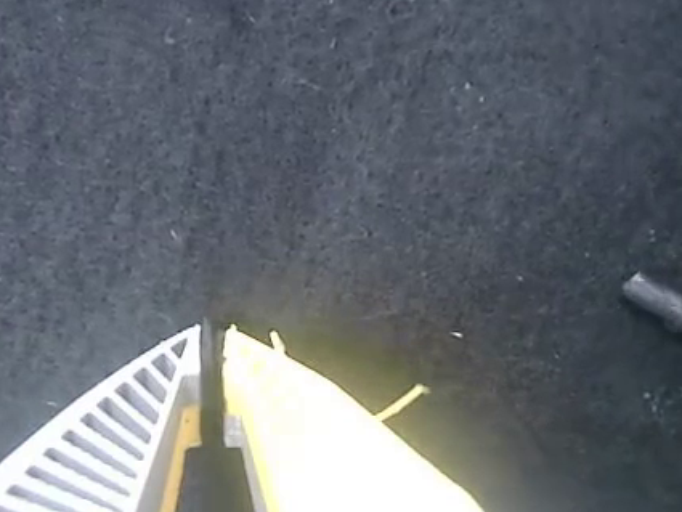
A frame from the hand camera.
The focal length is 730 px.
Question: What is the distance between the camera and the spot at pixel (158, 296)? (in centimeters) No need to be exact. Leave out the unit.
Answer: 12

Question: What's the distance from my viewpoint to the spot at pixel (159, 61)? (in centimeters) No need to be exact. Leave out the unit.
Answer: 12

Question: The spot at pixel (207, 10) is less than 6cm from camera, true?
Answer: No

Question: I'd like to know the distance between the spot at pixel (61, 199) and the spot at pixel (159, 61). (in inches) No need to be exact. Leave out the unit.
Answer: 1

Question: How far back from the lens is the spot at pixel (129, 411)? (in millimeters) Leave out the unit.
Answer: 99

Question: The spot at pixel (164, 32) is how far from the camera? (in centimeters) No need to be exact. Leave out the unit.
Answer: 12

